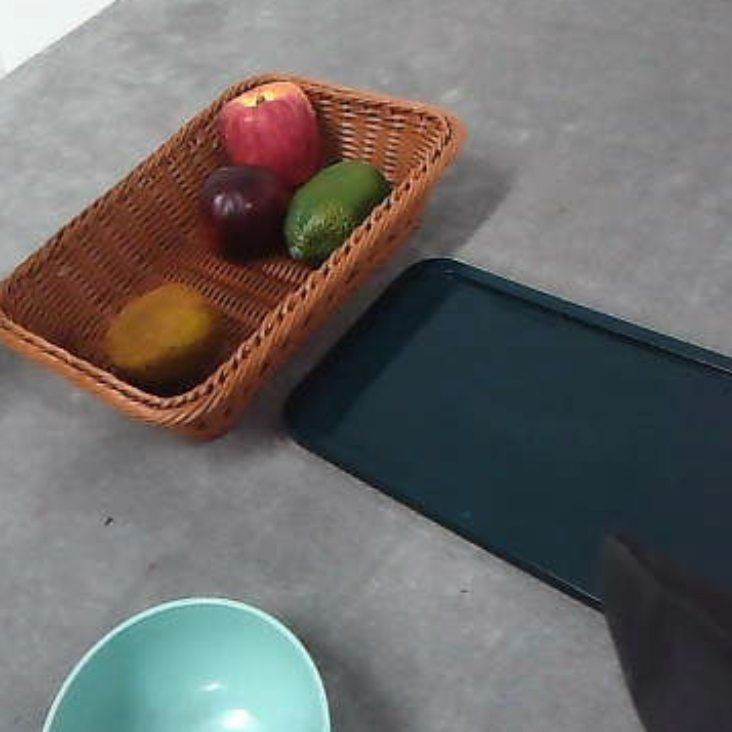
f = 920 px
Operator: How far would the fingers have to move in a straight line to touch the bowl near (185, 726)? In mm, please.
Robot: Close to 328 mm.
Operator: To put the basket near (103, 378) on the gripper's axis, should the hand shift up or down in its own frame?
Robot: It's down.
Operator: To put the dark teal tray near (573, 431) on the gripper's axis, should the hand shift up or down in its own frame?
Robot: It's down in the gripper's frame.
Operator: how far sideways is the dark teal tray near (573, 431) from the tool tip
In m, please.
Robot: 0.163 m to the right, more or less.
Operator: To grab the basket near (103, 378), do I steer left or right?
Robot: Left for the basket near (103, 378).
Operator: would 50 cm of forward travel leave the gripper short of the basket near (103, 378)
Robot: No
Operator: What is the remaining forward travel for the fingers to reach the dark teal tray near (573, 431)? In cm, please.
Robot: Around 33.1 cm to go.
